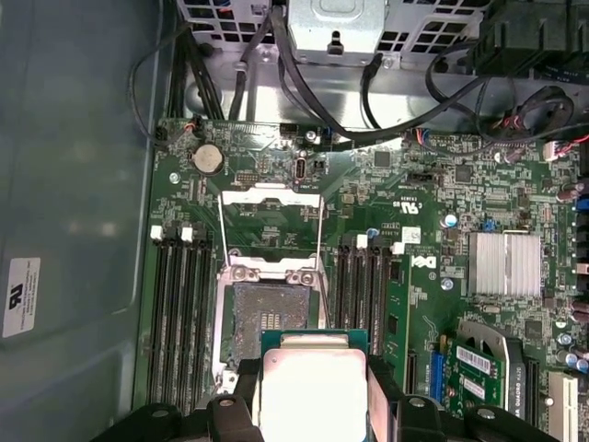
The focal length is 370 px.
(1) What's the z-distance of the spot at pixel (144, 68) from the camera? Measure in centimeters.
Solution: 24 centimeters
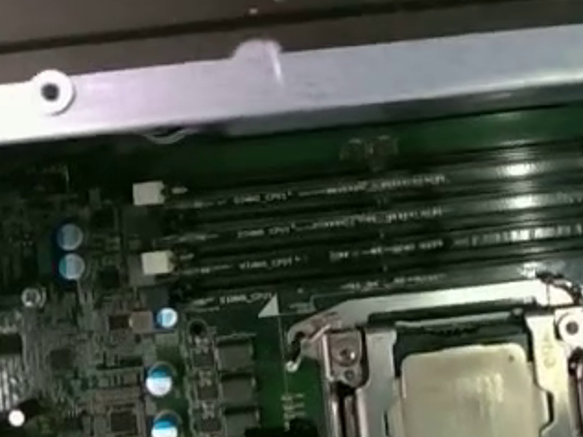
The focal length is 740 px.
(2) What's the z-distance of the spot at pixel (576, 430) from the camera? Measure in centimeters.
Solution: 23 centimeters
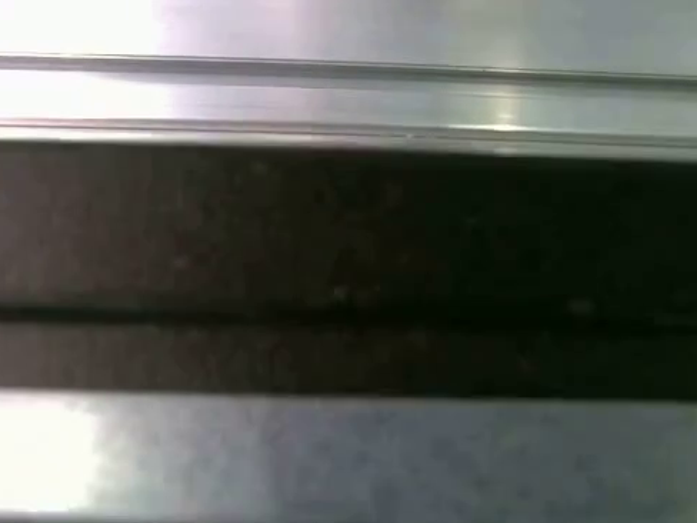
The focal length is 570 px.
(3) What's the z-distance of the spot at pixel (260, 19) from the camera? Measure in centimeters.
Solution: 20 centimeters
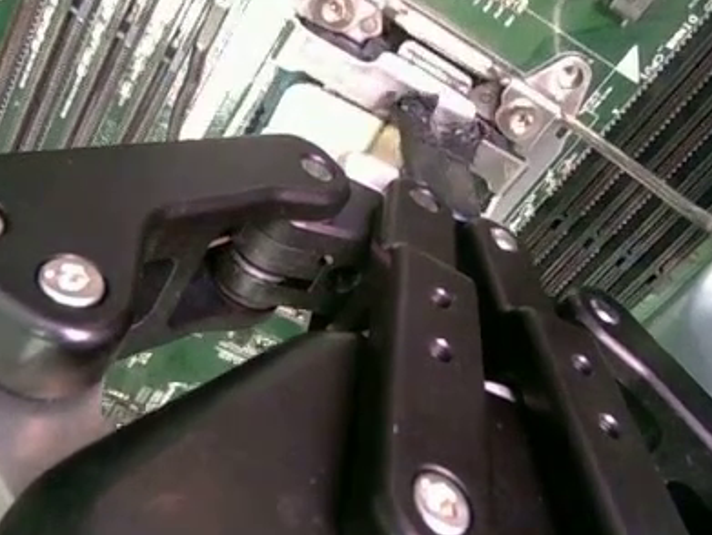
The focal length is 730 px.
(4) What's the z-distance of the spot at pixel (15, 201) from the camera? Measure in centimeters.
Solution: 8 centimeters
